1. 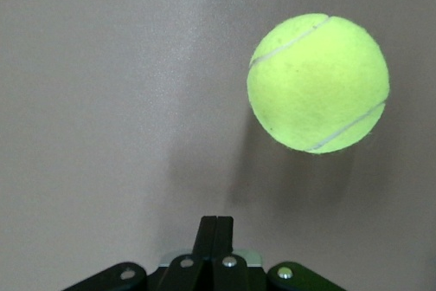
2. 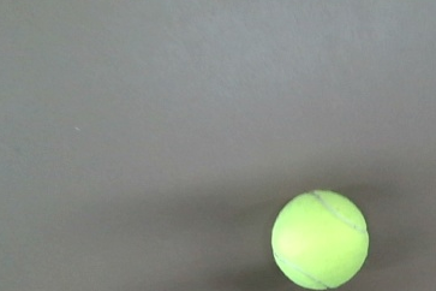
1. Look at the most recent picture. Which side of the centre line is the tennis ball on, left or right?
right
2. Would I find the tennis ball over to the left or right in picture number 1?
right
